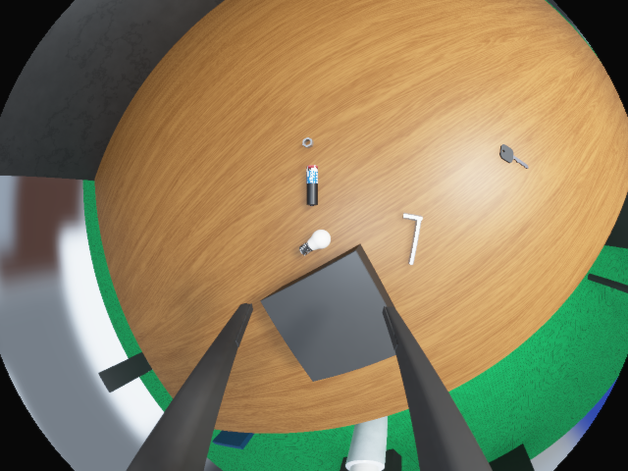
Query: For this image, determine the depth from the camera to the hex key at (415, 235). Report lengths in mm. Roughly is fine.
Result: ~226 millimeters
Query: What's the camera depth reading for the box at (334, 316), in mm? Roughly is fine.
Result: ~201 millimeters
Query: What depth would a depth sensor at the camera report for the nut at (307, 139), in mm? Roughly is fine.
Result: ~258 millimeters
